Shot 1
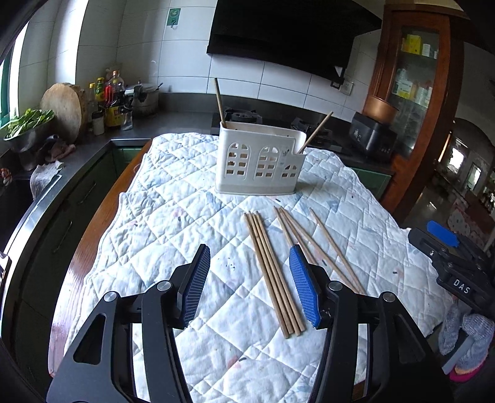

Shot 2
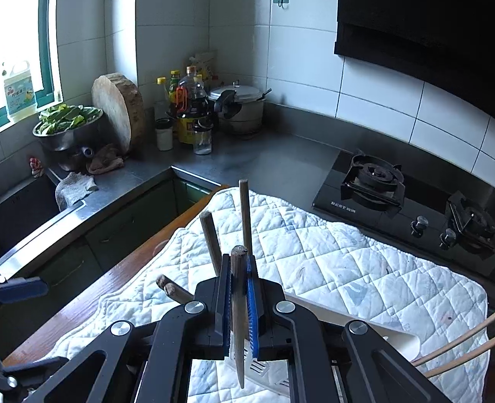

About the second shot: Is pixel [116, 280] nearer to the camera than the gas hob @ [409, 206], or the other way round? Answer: pixel [116, 280]
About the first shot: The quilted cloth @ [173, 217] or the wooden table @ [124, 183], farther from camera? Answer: wooden table
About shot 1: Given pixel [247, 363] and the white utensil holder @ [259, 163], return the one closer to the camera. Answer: pixel [247, 363]
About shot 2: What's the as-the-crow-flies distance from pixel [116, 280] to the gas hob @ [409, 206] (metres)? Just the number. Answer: 0.80
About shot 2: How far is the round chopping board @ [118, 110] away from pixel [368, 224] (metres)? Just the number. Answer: 0.80
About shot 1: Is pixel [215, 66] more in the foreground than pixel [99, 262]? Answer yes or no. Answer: No.
